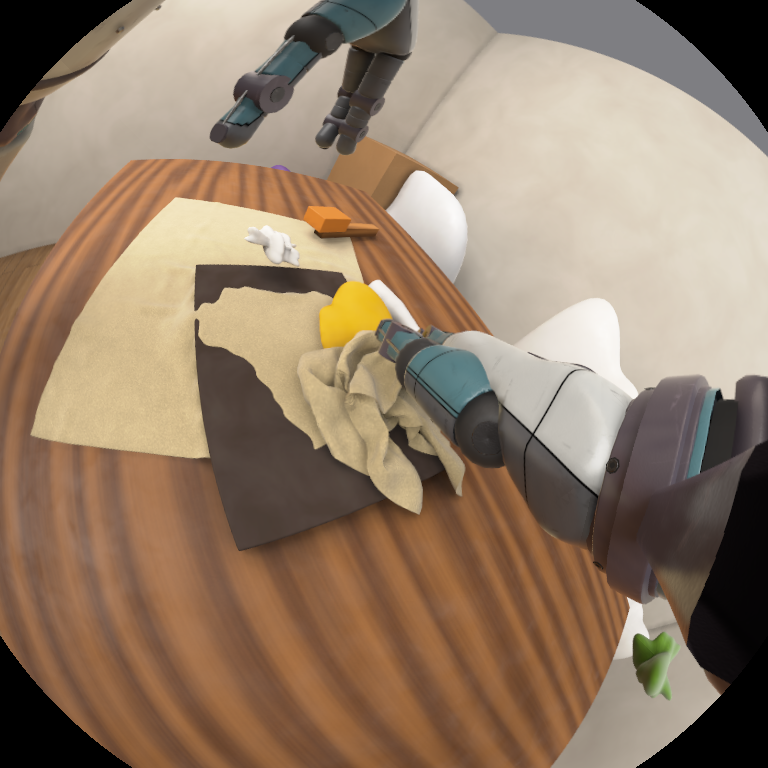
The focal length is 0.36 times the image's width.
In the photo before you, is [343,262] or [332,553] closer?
[332,553]

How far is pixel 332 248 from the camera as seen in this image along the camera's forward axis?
0.521 m

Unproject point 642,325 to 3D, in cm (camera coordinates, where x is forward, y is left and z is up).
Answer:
(76.4, -105.9, 24.0)

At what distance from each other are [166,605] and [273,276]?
40.0cm

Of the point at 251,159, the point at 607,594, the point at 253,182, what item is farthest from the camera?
the point at 251,159

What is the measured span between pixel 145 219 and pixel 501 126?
177.9 cm

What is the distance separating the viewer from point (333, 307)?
34.4 centimetres

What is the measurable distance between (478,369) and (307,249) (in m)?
0.480

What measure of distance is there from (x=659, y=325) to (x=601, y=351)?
1.143ft

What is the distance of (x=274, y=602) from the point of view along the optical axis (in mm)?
163

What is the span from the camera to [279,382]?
10.38 inches

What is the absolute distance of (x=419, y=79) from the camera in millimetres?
1034

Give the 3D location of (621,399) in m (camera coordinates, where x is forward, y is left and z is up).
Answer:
(0.060, -0.069, -0.005)

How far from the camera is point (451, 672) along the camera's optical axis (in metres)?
0.170

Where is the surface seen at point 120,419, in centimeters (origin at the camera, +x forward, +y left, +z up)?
(17.2, 24.3, -3.3)

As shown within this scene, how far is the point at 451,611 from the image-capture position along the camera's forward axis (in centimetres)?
22.0

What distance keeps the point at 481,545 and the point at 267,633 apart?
25.9 centimetres

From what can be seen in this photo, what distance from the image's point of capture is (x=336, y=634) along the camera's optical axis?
0.166 metres

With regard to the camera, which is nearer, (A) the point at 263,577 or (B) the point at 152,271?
(A) the point at 263,577

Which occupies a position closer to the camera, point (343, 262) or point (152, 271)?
point (152, 271)

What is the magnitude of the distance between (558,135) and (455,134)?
0.720 meters

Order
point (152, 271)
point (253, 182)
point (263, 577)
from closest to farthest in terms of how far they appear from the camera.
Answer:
point (263, 577), point (152, 271), point (253, 182)

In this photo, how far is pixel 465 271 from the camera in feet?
4.701
